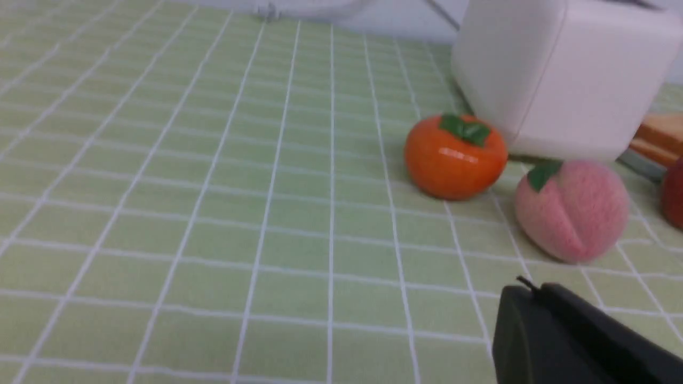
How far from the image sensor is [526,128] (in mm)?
429

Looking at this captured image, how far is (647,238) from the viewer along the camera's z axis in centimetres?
42.2

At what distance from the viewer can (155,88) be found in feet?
1.614

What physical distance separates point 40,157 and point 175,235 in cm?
13.6

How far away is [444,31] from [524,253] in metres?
0.489

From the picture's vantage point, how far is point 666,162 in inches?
19.43

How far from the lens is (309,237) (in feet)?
1.112

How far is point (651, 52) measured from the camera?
400mm

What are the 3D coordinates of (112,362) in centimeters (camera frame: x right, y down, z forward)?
(-11.0, 7.8, 23.0)

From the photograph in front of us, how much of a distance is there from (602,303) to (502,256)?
73mm

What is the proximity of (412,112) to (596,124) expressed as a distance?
19.3 cm

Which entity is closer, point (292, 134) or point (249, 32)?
point (292, 134)

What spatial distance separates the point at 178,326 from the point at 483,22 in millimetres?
427

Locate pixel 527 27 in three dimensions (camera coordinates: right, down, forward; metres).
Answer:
(0.156, -0.145, 0.412)

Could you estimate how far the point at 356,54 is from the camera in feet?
2.250

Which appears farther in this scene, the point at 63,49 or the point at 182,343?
the point at 63,49

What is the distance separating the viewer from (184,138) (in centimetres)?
42.0

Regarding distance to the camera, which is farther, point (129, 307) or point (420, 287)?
point (420, 287)

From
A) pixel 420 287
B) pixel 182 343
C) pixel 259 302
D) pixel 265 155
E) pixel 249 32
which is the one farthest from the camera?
pixel 249 32

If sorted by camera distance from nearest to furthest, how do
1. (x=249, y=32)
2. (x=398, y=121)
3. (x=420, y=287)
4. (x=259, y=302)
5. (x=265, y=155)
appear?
(x=259, y=302), (x=420, y=287), (x=265, y=155), (x=398, y=121), (x=249, y=32)

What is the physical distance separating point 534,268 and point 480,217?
0.064 metres

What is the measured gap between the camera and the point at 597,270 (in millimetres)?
370

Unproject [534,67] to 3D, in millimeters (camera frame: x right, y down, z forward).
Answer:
(158, -109, 404)
